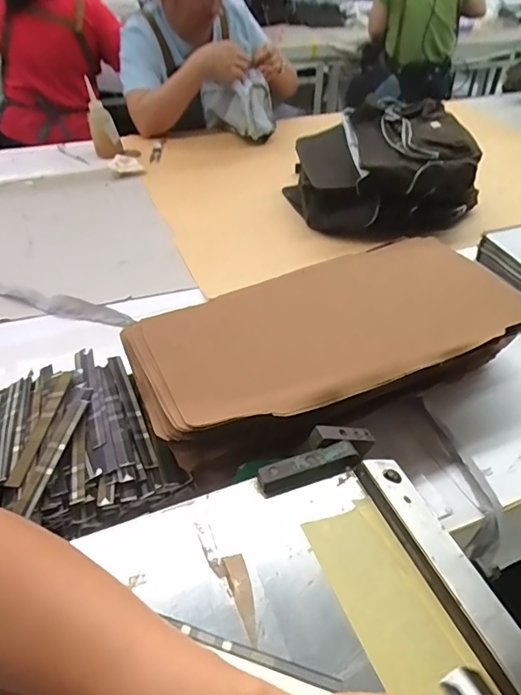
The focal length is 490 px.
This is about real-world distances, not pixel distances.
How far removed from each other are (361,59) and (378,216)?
1.81 meters

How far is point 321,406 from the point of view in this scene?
0.46 m

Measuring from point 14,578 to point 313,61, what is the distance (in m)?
2.51

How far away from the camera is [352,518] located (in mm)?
366

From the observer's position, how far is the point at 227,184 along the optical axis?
104.7 cm

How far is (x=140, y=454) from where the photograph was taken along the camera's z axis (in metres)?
0.49

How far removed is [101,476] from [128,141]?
3.420 feet

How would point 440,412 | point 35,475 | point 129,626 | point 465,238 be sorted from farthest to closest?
point 465,238
point 440,412
point 35,475
point 129,626

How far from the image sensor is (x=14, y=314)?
0.73m

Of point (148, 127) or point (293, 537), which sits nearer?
point (293, 537)

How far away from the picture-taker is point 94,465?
470 mm

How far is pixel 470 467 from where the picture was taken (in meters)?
0.53

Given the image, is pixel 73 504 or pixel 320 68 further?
pixel 320 68

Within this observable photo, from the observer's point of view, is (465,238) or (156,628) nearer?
(156,628)

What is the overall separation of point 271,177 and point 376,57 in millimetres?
1476

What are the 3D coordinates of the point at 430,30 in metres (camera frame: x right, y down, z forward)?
(0.659, -1.231, 1.909)

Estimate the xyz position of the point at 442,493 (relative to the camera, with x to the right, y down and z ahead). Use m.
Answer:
(0.189, 0.152, 0.512)

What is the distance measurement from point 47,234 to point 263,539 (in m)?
0.72

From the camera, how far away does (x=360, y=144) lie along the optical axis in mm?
936

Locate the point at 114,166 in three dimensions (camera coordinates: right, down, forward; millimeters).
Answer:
(-325, -403, 1098)

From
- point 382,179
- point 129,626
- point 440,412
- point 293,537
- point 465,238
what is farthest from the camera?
point 465,238

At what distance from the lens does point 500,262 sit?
830 mm

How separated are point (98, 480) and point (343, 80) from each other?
2491 millimetres
